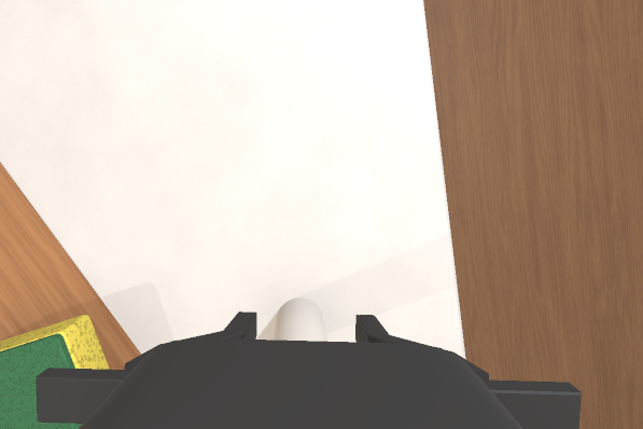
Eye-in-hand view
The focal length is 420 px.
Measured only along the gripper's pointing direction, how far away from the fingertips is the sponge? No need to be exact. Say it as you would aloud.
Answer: five centimetres
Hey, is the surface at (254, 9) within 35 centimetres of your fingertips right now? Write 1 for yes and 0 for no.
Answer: 1
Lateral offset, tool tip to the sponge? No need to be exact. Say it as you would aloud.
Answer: left by sixteen centimetres
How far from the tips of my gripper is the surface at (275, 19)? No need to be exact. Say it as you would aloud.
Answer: seventeen centimetres
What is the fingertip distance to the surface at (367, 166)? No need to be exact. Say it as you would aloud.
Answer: twelve centimetres
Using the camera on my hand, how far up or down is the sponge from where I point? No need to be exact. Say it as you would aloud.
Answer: down by six centimetres
